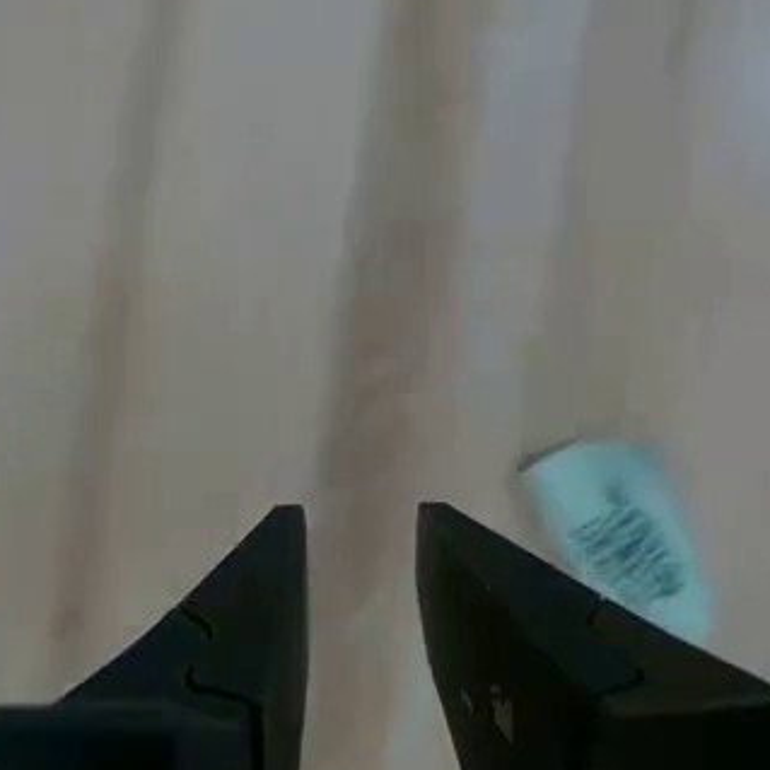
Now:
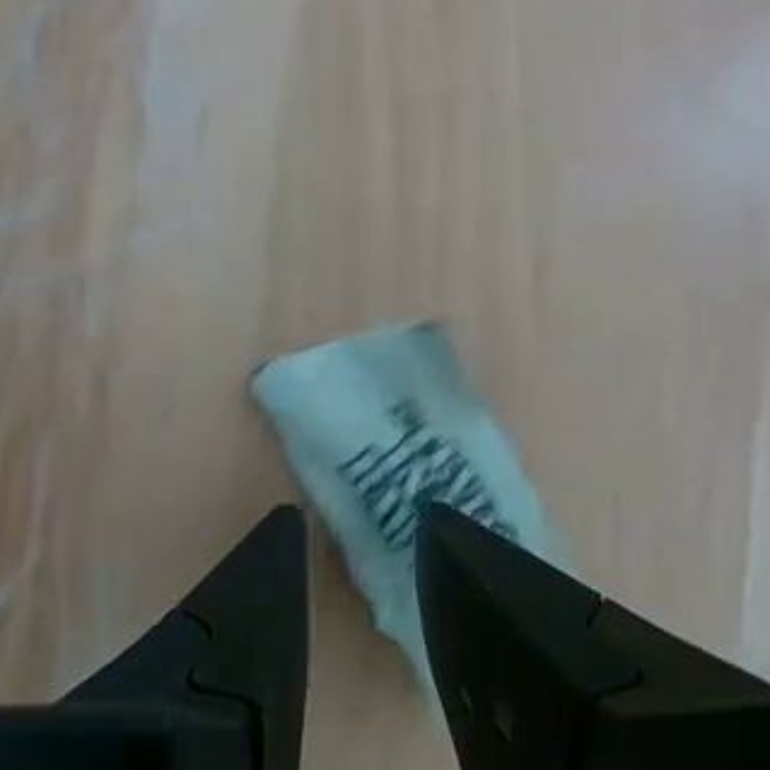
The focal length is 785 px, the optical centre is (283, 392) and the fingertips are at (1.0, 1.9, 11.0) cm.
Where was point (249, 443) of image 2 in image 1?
[515, 515]
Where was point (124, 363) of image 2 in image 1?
[429, 466]
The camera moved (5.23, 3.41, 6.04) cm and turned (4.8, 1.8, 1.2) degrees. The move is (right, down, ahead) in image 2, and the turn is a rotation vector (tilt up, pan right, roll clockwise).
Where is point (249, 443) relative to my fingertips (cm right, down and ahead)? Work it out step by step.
Match in image 1: (515, 515)
Lens distortion: small
Without the rotation = (515, 515) rotated by (-4.8, -1.8, -1.2) degrees = (495, 577)
Shift in x = 495 - 249 = 246 px
Pixels from centre = 495 - 283 = 212 px
Depth = (focal length * move right - pixels from centre * move ahead) / shift = (785 * 5.23 - 212 * 6.04) / 246 = (4105.55 - 1280.48) / 246 = 2825.07 / 246 = 11.5 cm
Right of the camera = (x - centre x) * depth / focal length = (249 - 283) * 11.5 / 785 = -0.5 cm
Down from the camera = (y - centre y) * depth / focal length = (443 - 392) * 11.5 / 785 = 0.7 cm
From the fingertips = (right, down, depth) - fingertips = (-0.5, 0.7, 11.5) - (1.0, 1.9, 11.0) = (-1.5, -1.2, 0.5) cm
Between the fingers? maybe
